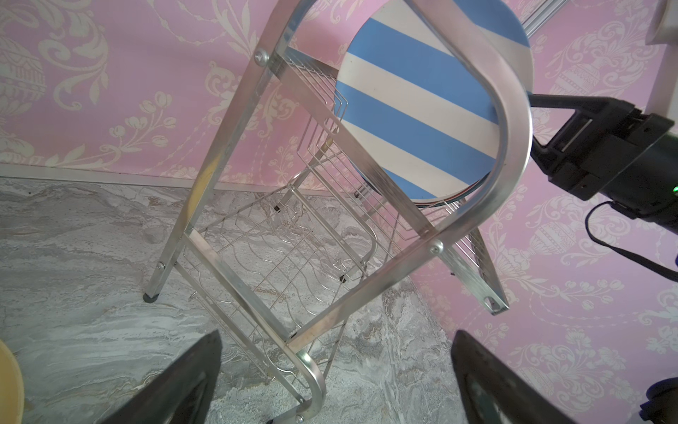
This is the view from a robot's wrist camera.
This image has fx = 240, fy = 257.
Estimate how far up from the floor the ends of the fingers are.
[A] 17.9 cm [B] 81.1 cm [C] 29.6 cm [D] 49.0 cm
C
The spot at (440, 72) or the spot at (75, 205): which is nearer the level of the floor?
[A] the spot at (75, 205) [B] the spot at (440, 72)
A
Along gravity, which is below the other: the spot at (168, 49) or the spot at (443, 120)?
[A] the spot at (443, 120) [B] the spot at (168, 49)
B
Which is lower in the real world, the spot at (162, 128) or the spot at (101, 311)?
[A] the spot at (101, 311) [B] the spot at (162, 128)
A
